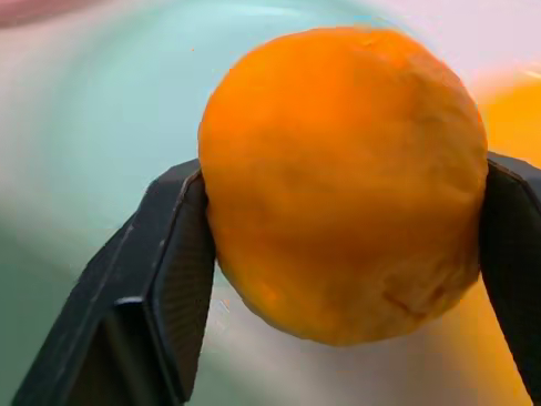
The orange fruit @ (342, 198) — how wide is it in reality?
Edge to edge, the orange fruit @ (342, 198) spans 2.1in.
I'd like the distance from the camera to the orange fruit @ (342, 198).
The orange fruit @ (342, 198) is at a depth of 2.8in.
